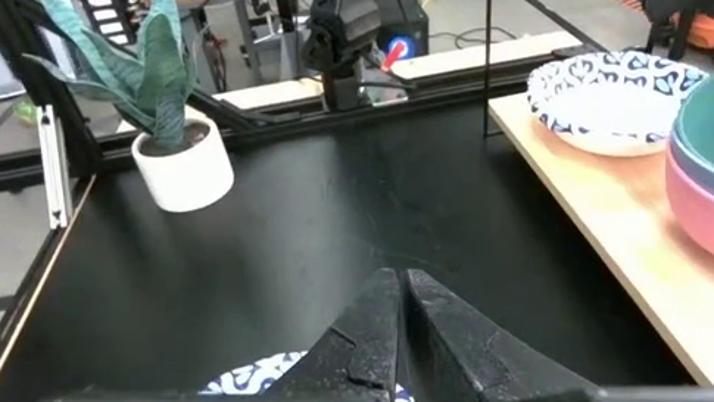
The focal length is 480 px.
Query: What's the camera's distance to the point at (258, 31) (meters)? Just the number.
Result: 2.838
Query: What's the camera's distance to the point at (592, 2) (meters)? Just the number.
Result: 3.265
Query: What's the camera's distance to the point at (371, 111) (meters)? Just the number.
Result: 0.674
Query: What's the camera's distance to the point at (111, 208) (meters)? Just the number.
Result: 0.598
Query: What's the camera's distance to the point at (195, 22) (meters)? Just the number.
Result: 1.738
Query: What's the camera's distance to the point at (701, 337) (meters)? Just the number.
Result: 0.296
